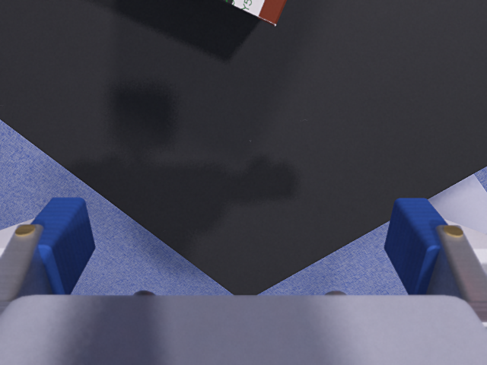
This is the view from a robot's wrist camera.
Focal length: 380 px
you're the gripper. is pixel [345, 3] less than 10 in from your fingertips?
(A) Yes
(B) No
(A)
Determine whether pixel [287, 182] is within 5 in of the end-effector fingertips.
(A) Yes
(B) No
(B)
Which way to pixel [332, 96] from the tool tip, left or right?
(A) right
(B) left
(A)
